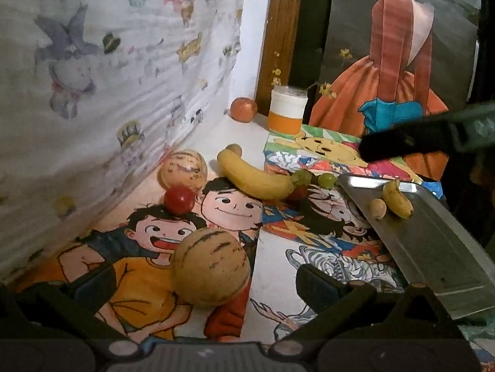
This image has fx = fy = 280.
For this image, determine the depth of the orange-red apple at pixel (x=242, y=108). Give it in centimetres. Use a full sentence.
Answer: The orange-red apple at pixel (x=242, y=108) lies at roughly 62.5 centimetres from the camera.
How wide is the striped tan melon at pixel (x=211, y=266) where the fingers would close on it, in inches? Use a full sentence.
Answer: Width-wise, the striped tan melon at pixel (x=211, y=266) comes in at 2.1 inches.
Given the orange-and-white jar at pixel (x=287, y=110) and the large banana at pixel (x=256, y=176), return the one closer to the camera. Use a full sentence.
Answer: Out of the orange-and-white jar at pixel (x=287, y=110) and the large banana at pixel (x=256, y=176), closest to the camera is the large banana.
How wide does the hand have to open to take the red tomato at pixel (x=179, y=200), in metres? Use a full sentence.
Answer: The estimated width of the red tomato at pixel (x=179, y=200) is 0.030 metres.
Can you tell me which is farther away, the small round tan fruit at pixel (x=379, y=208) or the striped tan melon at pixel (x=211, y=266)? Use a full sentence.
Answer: Of the small round tan fruit at pixel (x=379, y=208) and the striped tan melon at pixel (x=211, y=266), the camera is farther from the small round tan fruit.
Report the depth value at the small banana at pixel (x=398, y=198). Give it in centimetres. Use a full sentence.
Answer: From the lens, the small banana at pixel (x=398, y=198) is about 33.3 centimetres away.
